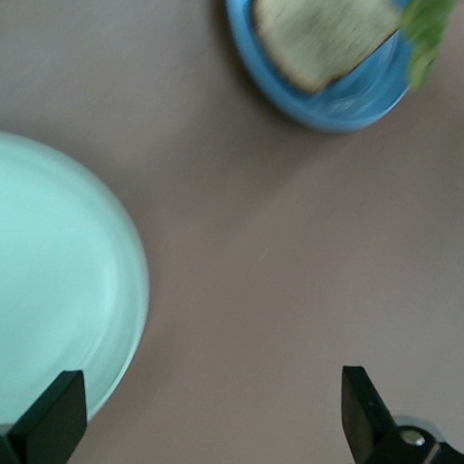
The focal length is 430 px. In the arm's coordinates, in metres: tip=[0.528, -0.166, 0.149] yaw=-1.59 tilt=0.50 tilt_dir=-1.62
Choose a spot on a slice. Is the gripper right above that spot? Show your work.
Slice: at (325, 10)
Going straight down, the gripper lands at: (123, 286)
Gap right in the image ≈ 0.159 m
Gap up in the image ≈ 0.200 m
Image right, in the arm's axes = (cos(yaw), sin(yaw)) = (cos(-1.59), sin(-1.59)) = (-0.019, -1.000)
Image up, in the arm's axes = (-sin(yaw), cos(yaw)) = (1.000, -0.019)
Move = gap right · image right + gap up · image up = 0.159 · (-0.019, -1.000) + 0.200 · (1.000, -0.019) = (0.197, -0.163) m
New position = tip + move = (0.528, -0.166) + (0.197, -0.163) = (0.725, -0.329) m
Distance to move = √(0.197² + (-0.163)²) = 0.256 m
Lined up (within 0.02 m)? 0.256 ≥ 0.02, so no
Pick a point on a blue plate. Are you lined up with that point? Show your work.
Blue plate: at (358, 100)
Going straight down, the gripper lands at: (123, 286)
Gap right in the image ≈ 0.212 m
Gap up in the image ≈ 0.138 m
Image right, in the arm's axes = (cos(yaw), sin(yaw)) = (cos(-1.59), sin(-1.59)) = (-0.019, -1.000)
Image up, in the arm's axes = (-sin(yaw), cos(yaw)) = (1.000, -0.019)
Move = gap right · image right + gap up · image up = 0.212 · (-0.019, -1.000) + 0.138 · (1.000, -0.019) = (0.134, -0.215) m
New position = tip + move = (0.528, -0.166) + (0.134, -0.215) = (0.662, -0.381) m
Distance to move = √(0.134² + (-0.215)²) = 0.253 m
Lined up (within 0.02 m)? 0.253 ≥ 0.02, so no
